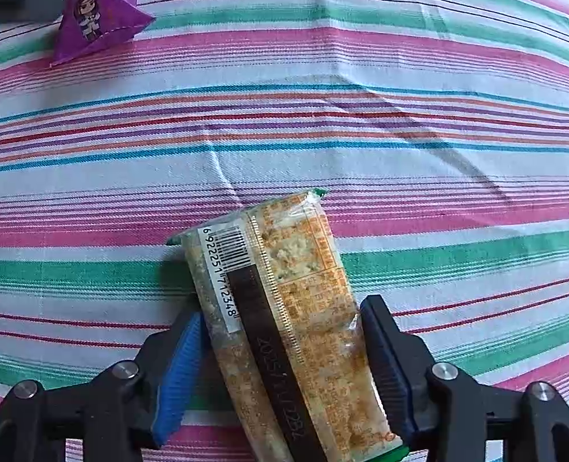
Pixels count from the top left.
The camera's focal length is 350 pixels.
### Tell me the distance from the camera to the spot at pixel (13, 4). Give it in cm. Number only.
7.0

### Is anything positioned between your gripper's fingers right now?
Yes, a wrapped food bar in clear packaging is between the fingers, though it's hard to tell whether they are gripping it firmly.

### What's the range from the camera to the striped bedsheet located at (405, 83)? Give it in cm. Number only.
15.8

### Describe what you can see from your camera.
A cloth with pink, green, blue, red and white stripes fills the view, with a few wrinkles in it. A long tan item in a clear wrapper with a barcode lies near the bottom, between two dark gripper fingers. A small purple packet sits near the top left corner, beside a dark object cut off by the edge.

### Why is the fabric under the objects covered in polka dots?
The fabric doesn't have polka dots; it has stripes in several colours.

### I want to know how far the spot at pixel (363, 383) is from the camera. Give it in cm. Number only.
10.5

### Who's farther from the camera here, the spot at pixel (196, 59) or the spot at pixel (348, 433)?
spot at pixel (196, 59)

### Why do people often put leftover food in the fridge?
The cold slows the growth of bacteria, so the food stays safe to eat for longer.

